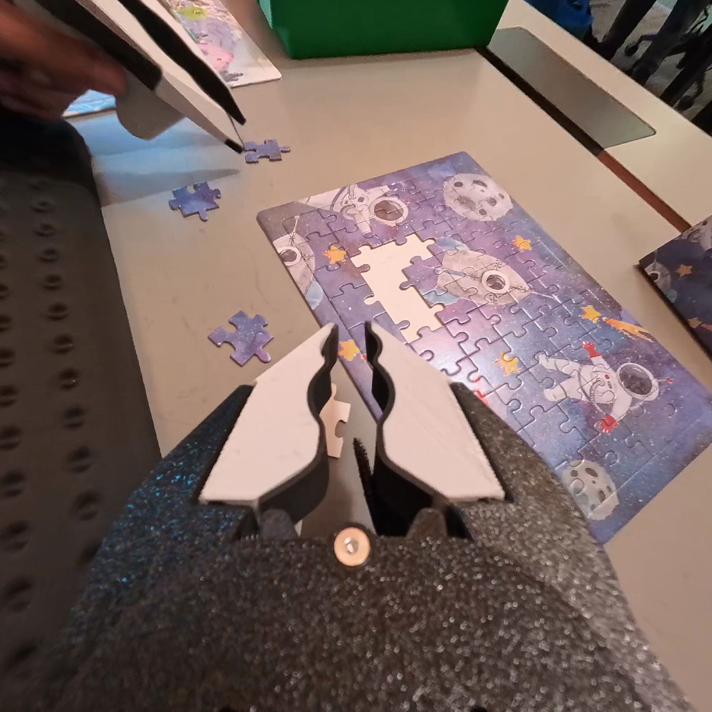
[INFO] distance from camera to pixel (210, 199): 23.6 centimeters
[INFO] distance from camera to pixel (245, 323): 19.6 centimeters
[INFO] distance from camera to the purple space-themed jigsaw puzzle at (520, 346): 20.9 centimeters
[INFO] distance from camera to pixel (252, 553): 5.1 centimeters
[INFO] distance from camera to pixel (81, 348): 16.0 centimeters
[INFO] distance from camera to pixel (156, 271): 20.6 centimeters
